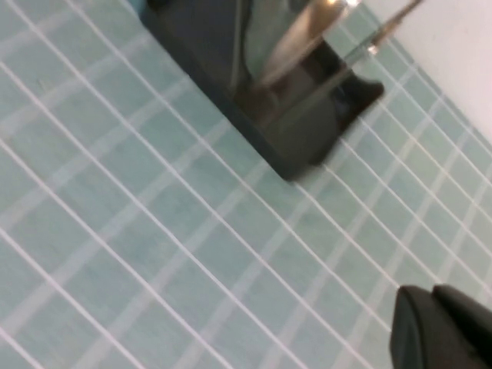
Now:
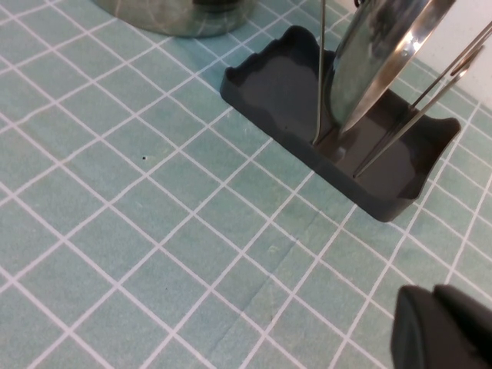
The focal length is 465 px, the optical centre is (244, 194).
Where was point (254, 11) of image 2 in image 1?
out of view
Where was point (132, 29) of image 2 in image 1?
out of view
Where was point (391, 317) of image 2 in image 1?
[278, 278]
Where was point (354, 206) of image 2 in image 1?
[264, 163]
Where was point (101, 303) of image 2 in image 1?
out of view
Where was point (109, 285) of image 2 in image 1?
out of view
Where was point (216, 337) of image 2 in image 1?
[94, 288]
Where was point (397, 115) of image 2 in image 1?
[328, 68]
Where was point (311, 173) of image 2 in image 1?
[227, 122]
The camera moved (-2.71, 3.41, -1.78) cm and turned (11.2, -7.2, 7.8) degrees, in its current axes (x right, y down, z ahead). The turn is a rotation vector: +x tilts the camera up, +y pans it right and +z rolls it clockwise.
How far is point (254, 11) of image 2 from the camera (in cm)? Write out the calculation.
Same point in image 1: out of view, so can't triangulate
Depth ≈ 52.0 cm
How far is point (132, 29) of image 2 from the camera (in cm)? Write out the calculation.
Same point in image 1: out of view, so can't triangulate
Depth ≈ 44.4 cm
